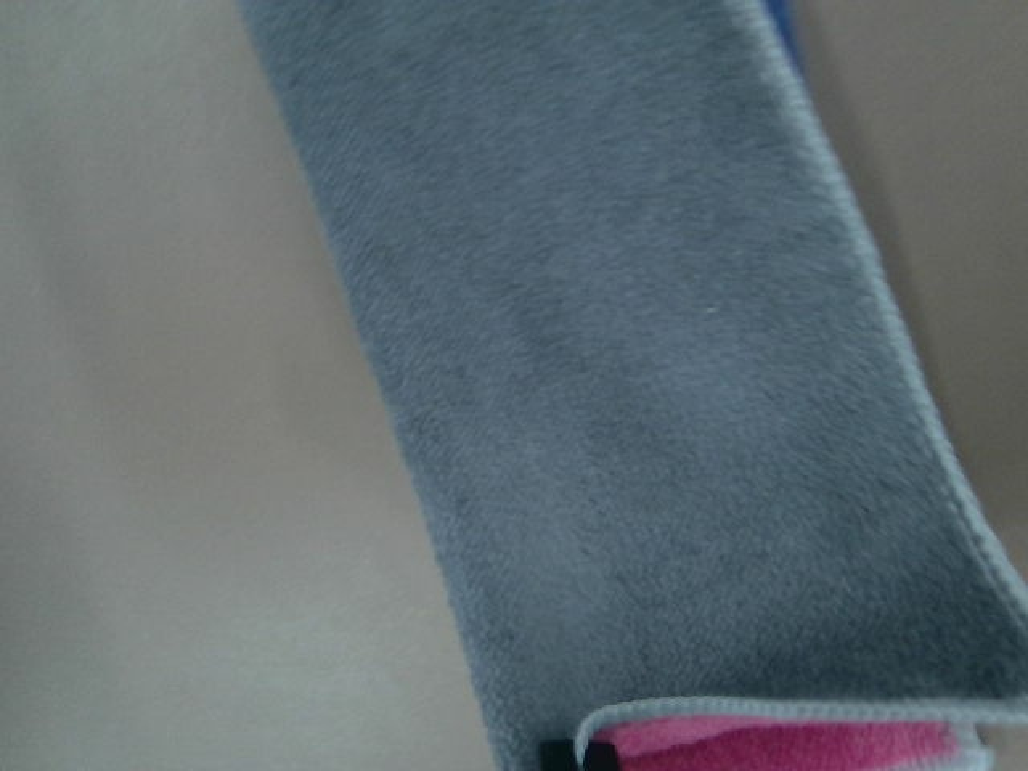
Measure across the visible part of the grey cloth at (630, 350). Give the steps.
True size ≈ 12.3 cm
Endpoints: (396, 430), (877, 267)
Apparent size = sqrt((877 - 396)^2 + (430 - 267)^2) = 508 px
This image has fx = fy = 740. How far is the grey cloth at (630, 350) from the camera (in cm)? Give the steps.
Depth = focal length * true size / apparent size = 740 * 12.3 / 508 = 17.9 cm
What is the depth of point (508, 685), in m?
0.177
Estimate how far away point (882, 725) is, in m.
0.162
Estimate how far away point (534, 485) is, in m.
0.188
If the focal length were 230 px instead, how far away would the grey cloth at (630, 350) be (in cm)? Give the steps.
Depth = focal length * true size / apparent size = 230 * 12.3 / 508 = 5.6 cm
